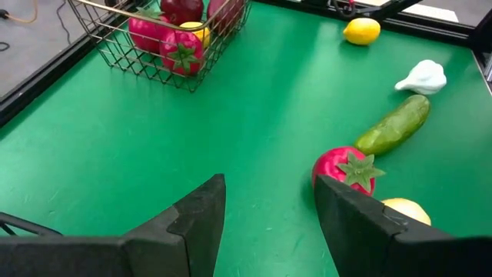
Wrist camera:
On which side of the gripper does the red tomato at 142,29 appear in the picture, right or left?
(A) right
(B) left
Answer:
B
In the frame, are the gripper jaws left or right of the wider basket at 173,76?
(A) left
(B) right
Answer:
B
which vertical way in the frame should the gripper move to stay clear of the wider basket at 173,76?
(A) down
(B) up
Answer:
A
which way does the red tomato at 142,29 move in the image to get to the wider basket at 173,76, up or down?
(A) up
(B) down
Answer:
B
